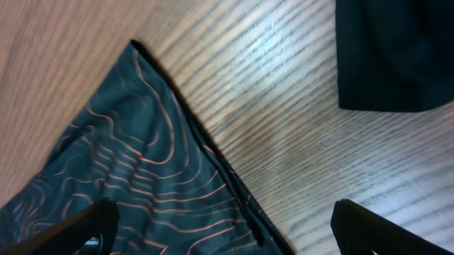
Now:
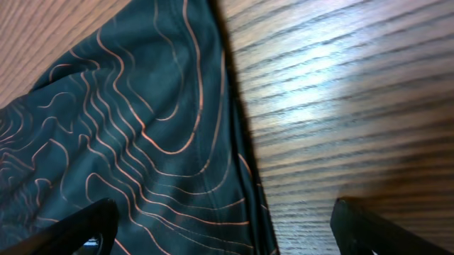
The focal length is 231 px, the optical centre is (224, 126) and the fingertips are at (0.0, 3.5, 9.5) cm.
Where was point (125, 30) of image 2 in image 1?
[107, 98]
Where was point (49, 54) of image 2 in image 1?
[51, 134]
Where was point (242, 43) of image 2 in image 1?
[181, 81]
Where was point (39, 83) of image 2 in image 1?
[51, 157]
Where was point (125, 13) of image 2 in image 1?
[103, 87]
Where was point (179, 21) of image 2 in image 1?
[139, 82]
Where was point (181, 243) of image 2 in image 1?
[193, 220]
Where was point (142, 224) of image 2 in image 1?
[164, 220]
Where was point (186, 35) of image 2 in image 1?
[146, 88]
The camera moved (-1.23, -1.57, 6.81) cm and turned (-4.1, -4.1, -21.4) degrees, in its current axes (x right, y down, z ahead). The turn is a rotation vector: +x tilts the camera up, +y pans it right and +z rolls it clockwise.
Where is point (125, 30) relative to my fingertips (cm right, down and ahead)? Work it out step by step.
Match in image 1: (107, 98)
Lens distortion: small
Without the rotation = (107, 98) rotated by (4.1, 4.1, 21.4) degrees = (146, 45)
Parallax in x = 146 - 125 = 21 px
Pixels from centre = 146 - 224 = -78 px
Depth = (focal length · move right - pixels from centre · move ahead) / parallax = (231 · (-1.23) - (-78) · 6.81) / 21 = (-284.13 - (-531.18)) / 21 = 247.05 / 21 = 11.8 cm
Right of the camera = (x - centre x) · depth / focal length = (125 - 224) · 11.8 / 231 = -5.1 cm
Down from the camera = (y - centre y) · depth / focal length = (30 - 126) · 11.8 / 231 = -4.9 cm
From the fingertips = (right, down, depth) - fingertips = (-5.1, -4.9, 11.8) - (0.0, 3.5, 9.5) = (-5.1, -8.4, 2.3) cm
Between the fingers? no
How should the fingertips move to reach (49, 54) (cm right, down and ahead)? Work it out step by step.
Match in image 1: (51, 134)
Lens distortion: small
Without the rotation = (51, 134) rotated by (4.1, 4.1, 21.4) degrees = (85, 60)
Parallax in x = 85 - 49 = 36 px
Pixels from centre = 85 - 224 = -139 px
Depth = (focal length · move right - pixels from centre · move ahead) / parallax = (231 · (-1.23) - (-139) · 6.81) / 36 = (-284.13 - (-946.59)) / 36 = 662.46 / 36 = 18.4 cm
Right of the camera ≈ -14.2 cm
Down from the camera ≈ -5.8 cm
From the fingertips = (right, down, depth) - fingertips = (-14.2, -5.8, 18.4) - (0.0, 3.5, 9.5) = (-14.2, -9.3, 8.9) cm
Between the fingers? no
